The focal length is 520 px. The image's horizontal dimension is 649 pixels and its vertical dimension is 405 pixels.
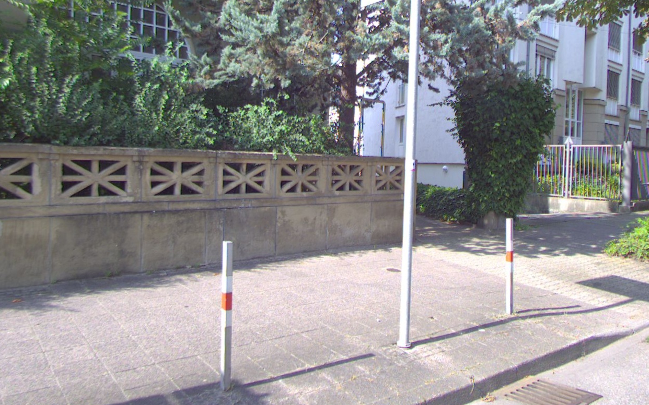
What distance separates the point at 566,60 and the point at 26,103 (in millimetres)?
25337

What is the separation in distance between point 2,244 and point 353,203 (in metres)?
4.64

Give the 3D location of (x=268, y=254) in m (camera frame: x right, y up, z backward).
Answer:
(-0.75, -0.67, -7.05)

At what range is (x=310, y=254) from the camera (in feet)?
23.8

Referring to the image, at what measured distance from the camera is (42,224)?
527 centimetres

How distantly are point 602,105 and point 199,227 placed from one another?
1096 inches

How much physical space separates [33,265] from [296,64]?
144 inches

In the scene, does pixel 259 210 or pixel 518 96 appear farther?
pixel 518 96

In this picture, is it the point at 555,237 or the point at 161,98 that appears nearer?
the point at 161,98

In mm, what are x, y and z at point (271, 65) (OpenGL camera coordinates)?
(-706, 1757, -6845)

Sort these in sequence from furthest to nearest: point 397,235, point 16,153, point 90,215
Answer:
point 397,235 > point 90,215 > point 16,153

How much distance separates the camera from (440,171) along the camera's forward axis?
23.1 metres

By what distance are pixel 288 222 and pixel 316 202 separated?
56 cm

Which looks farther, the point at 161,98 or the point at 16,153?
the point at 161,98

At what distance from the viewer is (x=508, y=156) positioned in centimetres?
1020

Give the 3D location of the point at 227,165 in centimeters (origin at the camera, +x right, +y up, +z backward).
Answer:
(-123, 45, -663)

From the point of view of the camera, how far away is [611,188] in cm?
1664

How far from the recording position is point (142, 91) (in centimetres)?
607

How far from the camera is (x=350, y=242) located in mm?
8050

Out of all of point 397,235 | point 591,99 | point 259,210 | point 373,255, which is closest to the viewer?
point 259,210

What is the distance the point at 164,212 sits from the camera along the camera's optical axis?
239 inches

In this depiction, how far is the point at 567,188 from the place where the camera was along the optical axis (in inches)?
689

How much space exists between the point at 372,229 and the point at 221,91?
3567 millimetres
